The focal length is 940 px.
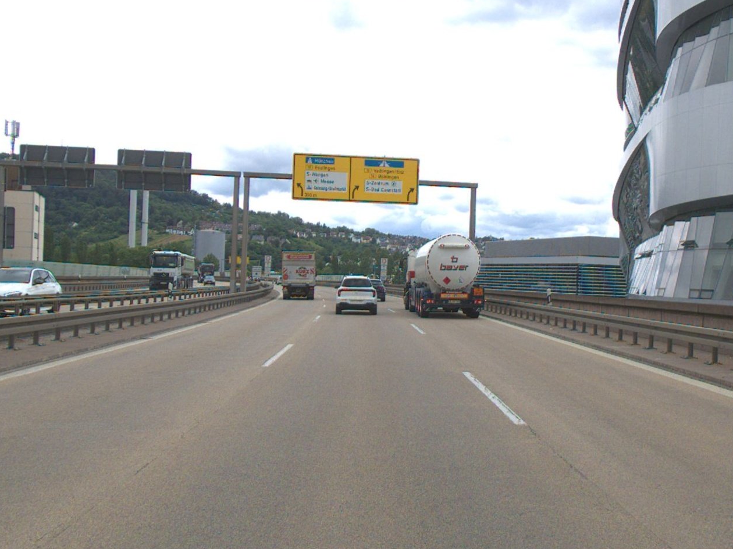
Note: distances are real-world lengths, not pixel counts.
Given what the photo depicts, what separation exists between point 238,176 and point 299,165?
386 cm

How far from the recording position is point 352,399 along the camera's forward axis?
12.4 metres

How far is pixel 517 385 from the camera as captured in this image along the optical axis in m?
14.2

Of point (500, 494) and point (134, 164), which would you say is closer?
point (500, 494)

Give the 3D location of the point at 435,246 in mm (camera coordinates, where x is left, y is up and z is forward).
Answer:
(-2783, 1085, 37898)

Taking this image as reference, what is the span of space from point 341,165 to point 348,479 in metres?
52.9

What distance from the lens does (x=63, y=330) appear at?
20.8m

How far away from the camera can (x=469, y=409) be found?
11459 millimetres

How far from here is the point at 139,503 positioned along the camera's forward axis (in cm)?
660

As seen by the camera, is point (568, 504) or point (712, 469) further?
point (712, 469)

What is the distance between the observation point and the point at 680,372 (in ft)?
53.8

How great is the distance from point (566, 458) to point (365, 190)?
5182 cm

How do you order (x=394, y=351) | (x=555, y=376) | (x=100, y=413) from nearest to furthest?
1. (x=100, y=413)
2. (x=555, y=376)
3. (x=394, y=351)

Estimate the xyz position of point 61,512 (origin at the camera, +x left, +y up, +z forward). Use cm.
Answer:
(202, -151, 630)

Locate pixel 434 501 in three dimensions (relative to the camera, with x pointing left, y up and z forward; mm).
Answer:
(-483, -1536, 6649)

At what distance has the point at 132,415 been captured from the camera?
10.7 metres

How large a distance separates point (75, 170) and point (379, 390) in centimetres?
5046

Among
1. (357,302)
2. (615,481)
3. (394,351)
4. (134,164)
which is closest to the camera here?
(615,481)

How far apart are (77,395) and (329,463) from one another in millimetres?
5740

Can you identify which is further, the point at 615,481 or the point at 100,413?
the point at 100,413

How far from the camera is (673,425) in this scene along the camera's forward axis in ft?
33.7

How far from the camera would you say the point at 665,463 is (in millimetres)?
8083

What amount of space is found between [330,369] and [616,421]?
691cm
